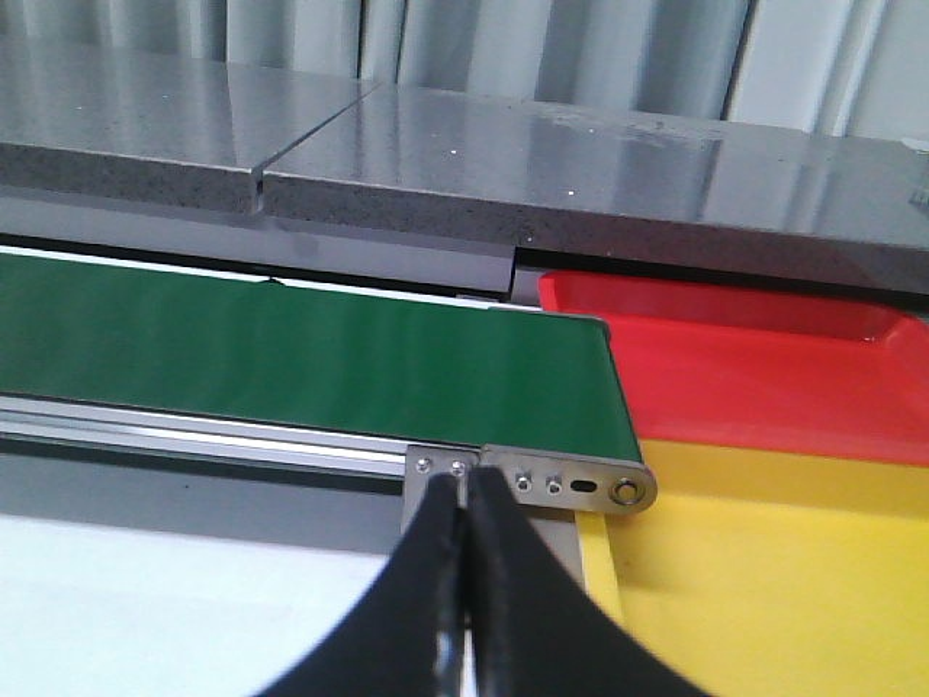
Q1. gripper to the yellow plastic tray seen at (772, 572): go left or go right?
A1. Should be right.

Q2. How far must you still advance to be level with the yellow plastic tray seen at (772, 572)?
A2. Looks like 7.9 inches.

